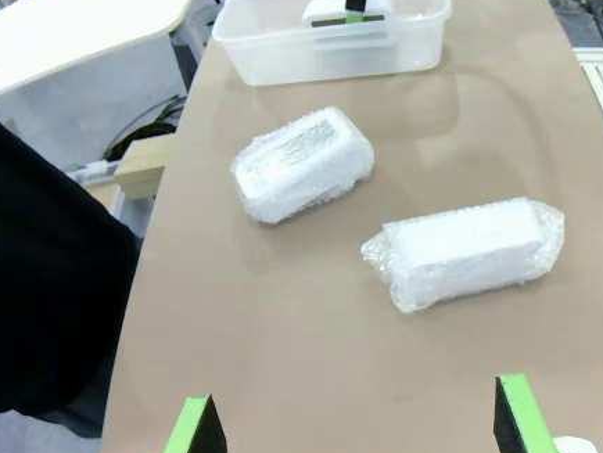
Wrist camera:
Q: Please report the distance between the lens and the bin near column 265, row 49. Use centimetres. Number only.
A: 65.6
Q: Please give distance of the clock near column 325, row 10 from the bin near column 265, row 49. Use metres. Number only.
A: 0.122
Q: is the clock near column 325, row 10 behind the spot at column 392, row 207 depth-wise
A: Yes.
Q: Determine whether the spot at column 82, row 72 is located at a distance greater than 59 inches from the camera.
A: Yes.
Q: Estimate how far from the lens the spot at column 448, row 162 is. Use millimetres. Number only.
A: 577
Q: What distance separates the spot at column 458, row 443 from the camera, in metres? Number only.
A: 0.397
